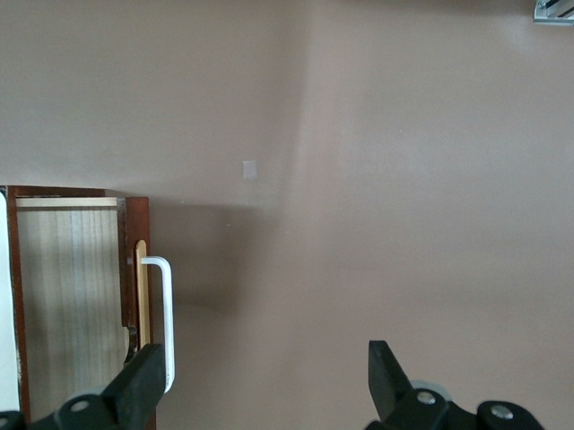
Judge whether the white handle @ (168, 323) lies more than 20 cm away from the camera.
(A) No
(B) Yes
B
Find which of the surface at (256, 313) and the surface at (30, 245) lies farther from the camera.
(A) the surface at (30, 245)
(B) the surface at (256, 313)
B
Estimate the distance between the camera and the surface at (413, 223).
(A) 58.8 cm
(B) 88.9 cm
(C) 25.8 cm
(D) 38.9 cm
A
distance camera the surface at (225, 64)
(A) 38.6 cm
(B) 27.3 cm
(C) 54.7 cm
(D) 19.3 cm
C
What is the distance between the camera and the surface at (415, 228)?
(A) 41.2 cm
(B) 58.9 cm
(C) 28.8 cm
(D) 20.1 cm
B
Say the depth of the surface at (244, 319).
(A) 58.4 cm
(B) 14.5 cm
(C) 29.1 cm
A
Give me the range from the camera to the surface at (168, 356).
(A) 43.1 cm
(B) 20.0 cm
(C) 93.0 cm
A
